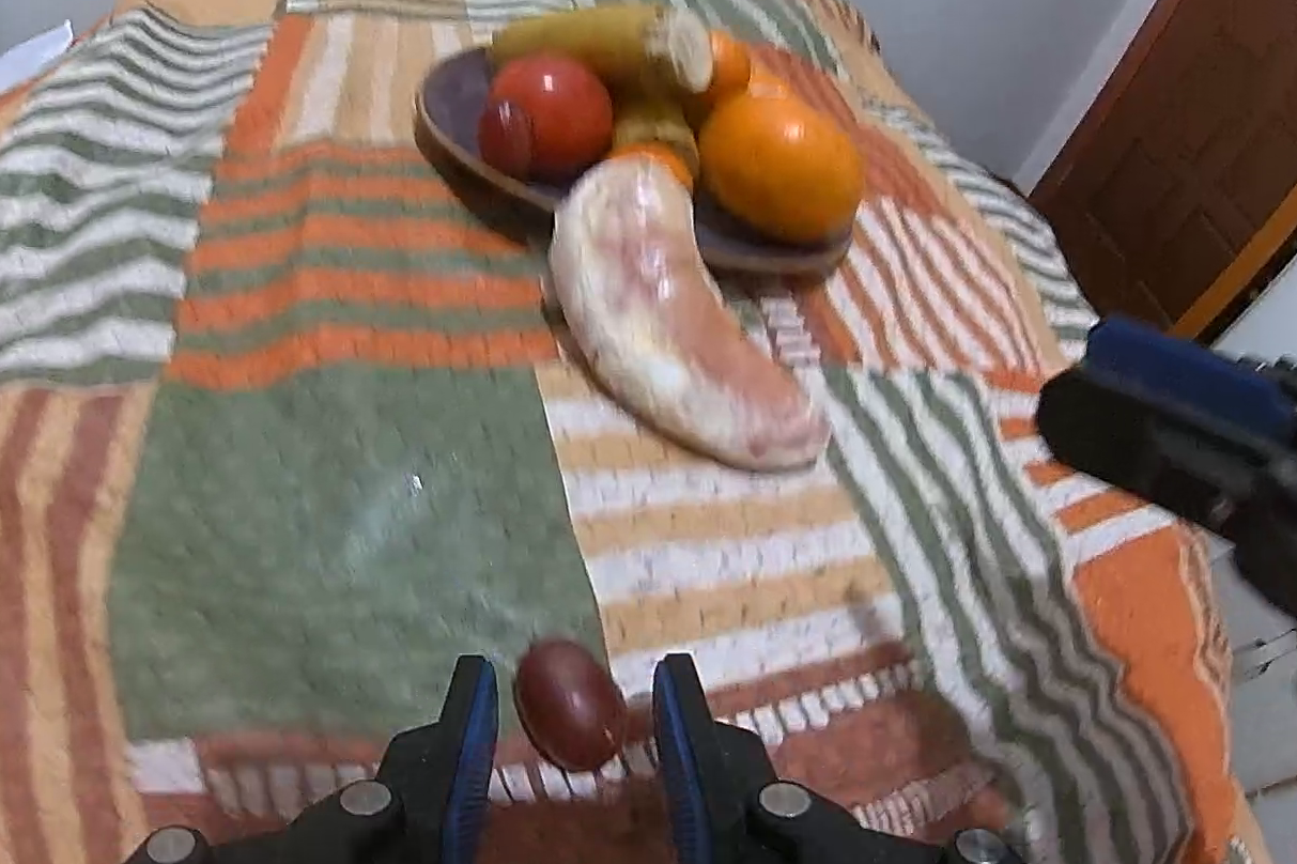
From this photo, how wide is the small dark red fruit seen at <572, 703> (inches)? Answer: 0.8in
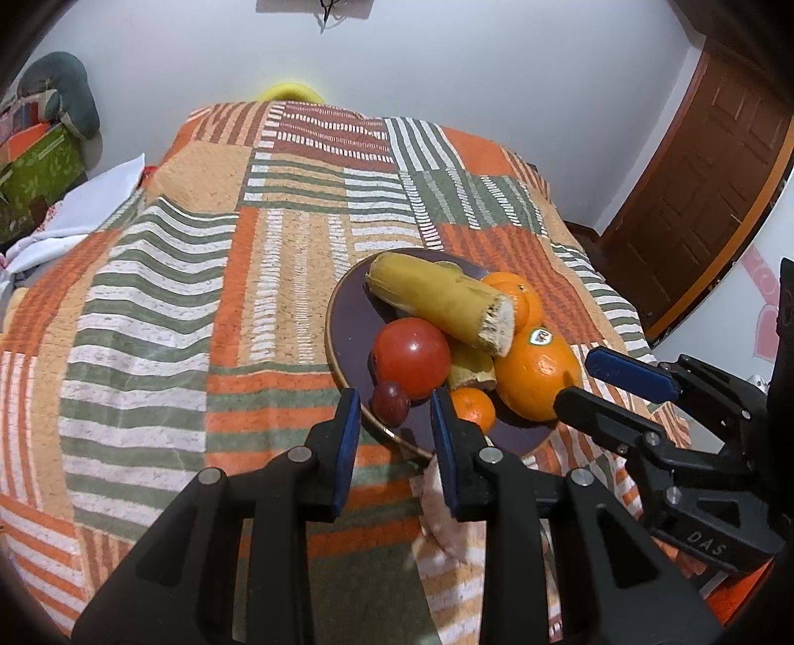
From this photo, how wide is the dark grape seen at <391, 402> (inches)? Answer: 0.9in
